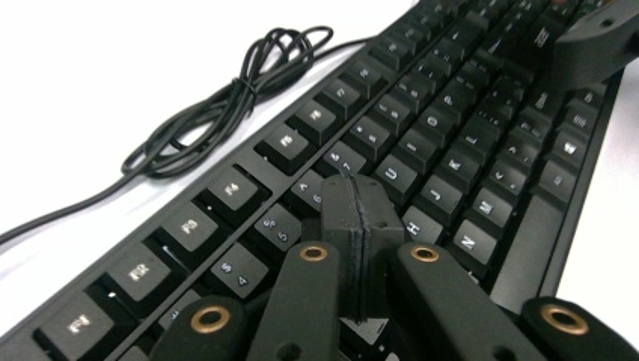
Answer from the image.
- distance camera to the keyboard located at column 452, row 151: 6 inches
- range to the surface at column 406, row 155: 5 inches
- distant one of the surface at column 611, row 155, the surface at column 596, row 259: the surface at column 611, row 155
